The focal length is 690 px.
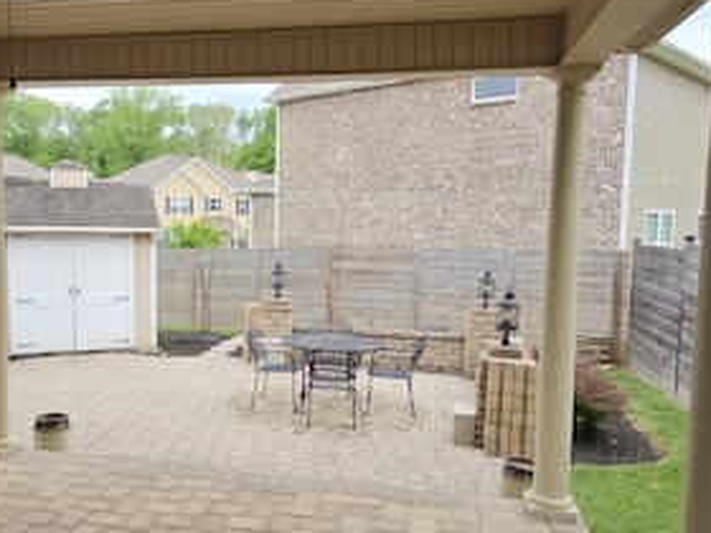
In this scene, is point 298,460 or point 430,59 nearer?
point 430,59

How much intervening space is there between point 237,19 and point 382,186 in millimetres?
10230

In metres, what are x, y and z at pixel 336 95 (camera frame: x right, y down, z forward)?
(-0.47, -3.62, 14.50)

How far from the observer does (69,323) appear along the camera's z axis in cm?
1043

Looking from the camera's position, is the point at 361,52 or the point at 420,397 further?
the point at 420,397

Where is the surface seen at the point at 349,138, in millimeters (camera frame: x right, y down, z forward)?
(-198, -2690, 14434)

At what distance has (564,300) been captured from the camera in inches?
160

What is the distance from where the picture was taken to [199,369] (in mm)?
9402

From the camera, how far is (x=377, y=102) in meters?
14.0

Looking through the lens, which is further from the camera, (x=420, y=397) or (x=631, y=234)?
(x=631, y=234)

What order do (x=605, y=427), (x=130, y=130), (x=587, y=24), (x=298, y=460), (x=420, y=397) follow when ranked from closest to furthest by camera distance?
(x=587, y=24) < (x=298, y=460) < (x=605, y=427) < (x=420, y=397) < (x=130, y=130)

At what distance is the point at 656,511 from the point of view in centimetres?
480

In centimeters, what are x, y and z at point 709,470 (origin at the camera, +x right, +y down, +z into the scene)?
(87, 51, 182)

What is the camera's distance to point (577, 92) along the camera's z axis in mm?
3935

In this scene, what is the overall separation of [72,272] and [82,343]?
1138mm

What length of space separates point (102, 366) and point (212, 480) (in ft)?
18.7

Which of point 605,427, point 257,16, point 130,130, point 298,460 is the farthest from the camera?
point 130,130

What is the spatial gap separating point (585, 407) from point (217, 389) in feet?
13.6

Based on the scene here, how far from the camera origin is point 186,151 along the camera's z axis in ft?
120

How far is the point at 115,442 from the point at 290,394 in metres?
2.52

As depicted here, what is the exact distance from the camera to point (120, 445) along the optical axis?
5894 mm

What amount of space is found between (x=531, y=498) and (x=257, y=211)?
17.2 m

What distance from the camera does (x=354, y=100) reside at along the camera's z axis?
14263 mm
